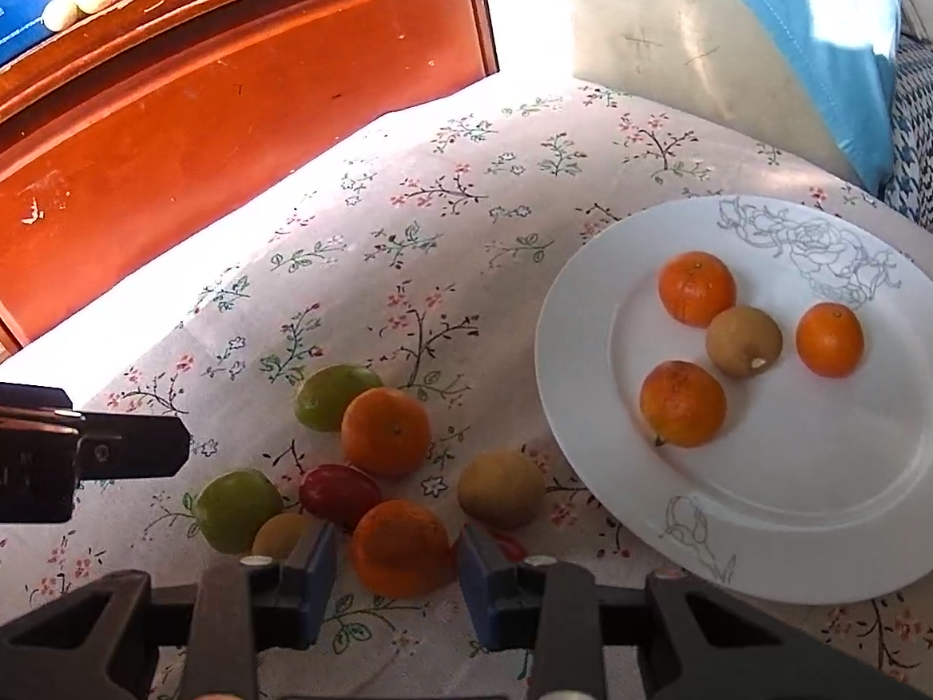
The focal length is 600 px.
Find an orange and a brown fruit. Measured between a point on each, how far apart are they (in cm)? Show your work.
Orange: pixel (383, 422), depth ≈ 20.7 cm
Brown fruit: pixel (743, 339), depth ≈ 18.6 cm
Offset across the image ≈ 13.2 cm
Depth offset = 20.7 − 18.6 = 2.1 cm
Straight-line distance = √(offset across the image² + depth offset²) = √(13.2² + 2.1²) = 13.4 cm
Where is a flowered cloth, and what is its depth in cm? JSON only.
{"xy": [410, 252], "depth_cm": 31.0}
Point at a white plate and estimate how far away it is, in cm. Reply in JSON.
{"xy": [827, 491], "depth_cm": 16.1}
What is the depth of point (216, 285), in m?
0.335
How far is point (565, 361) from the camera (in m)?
0.217
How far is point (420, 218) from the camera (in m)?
0.329
